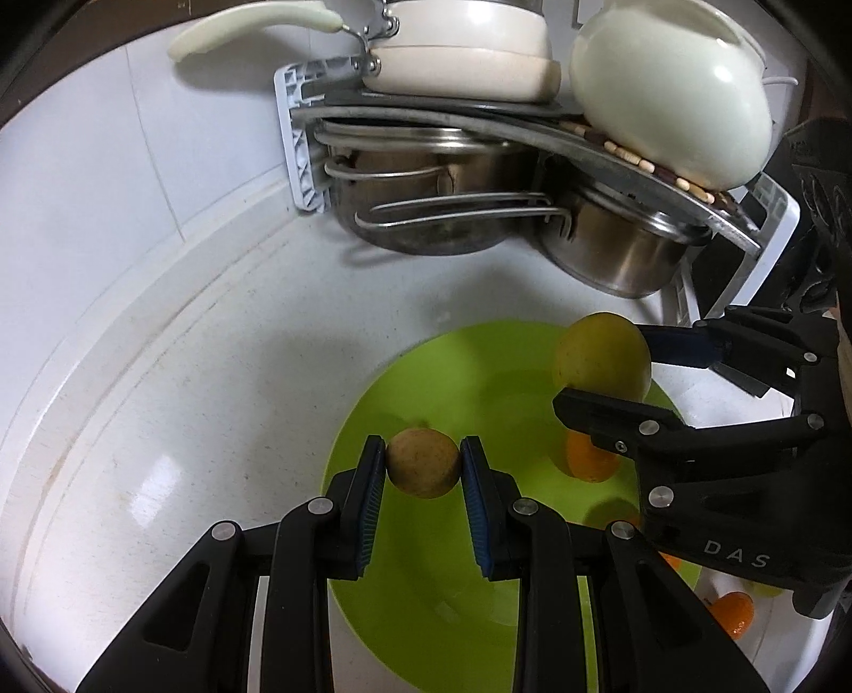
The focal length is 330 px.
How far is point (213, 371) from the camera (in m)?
0.198
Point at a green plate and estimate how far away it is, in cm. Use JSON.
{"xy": [426, 628], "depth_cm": 10.8}
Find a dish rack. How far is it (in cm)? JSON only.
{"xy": [298, 143], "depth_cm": 23.5}
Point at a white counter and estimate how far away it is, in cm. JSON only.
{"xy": [186, 373], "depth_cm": 19.6}
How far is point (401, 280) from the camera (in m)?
0.253
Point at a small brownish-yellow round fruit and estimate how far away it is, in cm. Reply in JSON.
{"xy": [423, 462], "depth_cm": 10.3}
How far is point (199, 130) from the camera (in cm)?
17.1
